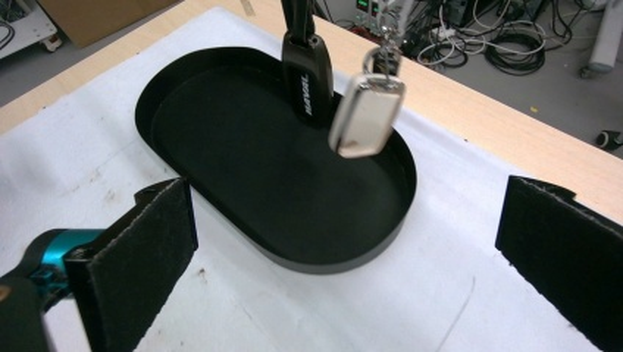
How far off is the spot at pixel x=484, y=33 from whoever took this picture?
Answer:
127.7 centimetres
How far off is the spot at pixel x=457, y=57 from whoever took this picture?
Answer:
125.2 centimetres
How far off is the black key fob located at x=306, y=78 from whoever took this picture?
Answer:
23.1 centimetres
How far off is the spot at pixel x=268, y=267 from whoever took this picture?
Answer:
25.2 centimetres
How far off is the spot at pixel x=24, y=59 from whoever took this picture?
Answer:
146.2 centimetres
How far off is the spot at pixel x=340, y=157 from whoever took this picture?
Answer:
29.3 centimetres
